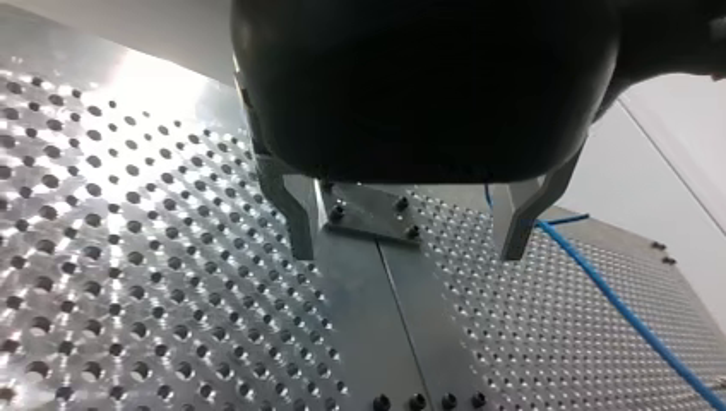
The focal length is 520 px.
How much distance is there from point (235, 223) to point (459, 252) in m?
0.224

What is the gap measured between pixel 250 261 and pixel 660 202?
1328 millimetres

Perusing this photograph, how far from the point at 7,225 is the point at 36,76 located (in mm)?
105

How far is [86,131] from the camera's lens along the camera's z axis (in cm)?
29.3

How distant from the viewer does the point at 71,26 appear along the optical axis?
0.337 m

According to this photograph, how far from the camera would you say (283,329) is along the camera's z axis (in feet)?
0.969

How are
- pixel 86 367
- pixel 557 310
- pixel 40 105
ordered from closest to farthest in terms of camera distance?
pixel 86 367 < pixel 40 105 < pixel 557 310

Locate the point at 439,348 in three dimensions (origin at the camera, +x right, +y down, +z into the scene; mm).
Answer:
(50, 91, 372)

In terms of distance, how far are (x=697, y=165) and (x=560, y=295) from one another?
106.3 cm

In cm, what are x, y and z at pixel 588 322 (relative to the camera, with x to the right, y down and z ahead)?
(23.0, 10.6, 54.8)

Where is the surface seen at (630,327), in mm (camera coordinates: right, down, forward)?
(306, 124, 610)

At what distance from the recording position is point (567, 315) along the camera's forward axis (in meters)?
0.527

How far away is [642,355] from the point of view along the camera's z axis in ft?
1.911

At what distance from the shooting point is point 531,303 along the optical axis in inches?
19.51

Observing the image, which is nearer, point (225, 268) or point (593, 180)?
point (225, 268)

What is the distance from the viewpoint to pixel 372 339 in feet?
1.099

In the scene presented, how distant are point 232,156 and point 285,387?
0.535 ft

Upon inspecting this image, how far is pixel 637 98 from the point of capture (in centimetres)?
156.2

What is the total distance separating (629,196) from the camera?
140.5cm

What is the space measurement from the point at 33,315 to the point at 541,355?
38.0cm

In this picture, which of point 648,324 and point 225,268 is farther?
point 648,324

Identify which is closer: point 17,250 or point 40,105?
point 17,250

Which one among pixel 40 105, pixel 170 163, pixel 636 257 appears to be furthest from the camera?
pixel 636 257
